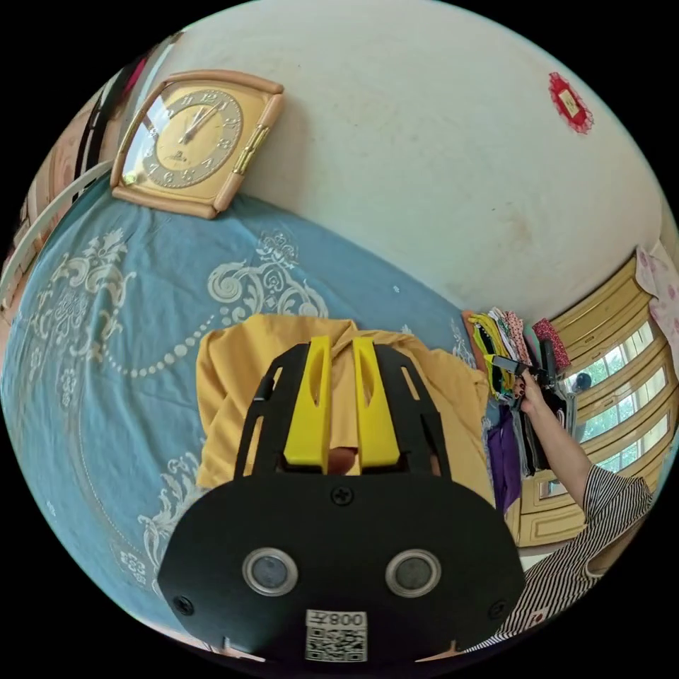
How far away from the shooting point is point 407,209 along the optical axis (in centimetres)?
65.4

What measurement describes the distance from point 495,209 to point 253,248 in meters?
0.999

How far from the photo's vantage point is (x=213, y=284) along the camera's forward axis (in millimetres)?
377

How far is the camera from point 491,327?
92.9 cm

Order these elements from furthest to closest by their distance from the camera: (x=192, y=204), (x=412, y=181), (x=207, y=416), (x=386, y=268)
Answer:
(x=386, y=268) → (x=412, y=181) → (x=192, y=204) → (x=207, y=416)

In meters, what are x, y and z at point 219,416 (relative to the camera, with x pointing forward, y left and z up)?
(0.252, 0.180, -0.106)

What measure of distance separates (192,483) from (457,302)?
4.727 feet

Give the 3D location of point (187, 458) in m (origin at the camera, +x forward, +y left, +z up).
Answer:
(0.229, 0.245, -0.181)

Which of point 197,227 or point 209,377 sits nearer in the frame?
point 209,377

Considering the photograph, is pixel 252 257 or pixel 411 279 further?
pixel 411 279

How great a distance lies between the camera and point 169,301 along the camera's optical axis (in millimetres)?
305

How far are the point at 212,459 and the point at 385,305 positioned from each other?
65.4 centimetres

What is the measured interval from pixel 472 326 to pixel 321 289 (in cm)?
97.7

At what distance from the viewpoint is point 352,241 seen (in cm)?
76.8

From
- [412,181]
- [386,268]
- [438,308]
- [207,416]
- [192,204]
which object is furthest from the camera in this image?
[438,308]

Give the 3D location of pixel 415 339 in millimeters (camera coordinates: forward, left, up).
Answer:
(585, -228, 16)

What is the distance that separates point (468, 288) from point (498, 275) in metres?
0.215

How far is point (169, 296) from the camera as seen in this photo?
0.307 metres

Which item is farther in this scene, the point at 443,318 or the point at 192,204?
the point at 443,318

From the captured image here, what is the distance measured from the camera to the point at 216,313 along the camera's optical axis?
1.170 ft

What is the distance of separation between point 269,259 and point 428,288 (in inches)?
33.72

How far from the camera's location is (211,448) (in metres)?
0.228

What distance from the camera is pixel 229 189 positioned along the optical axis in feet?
1.271
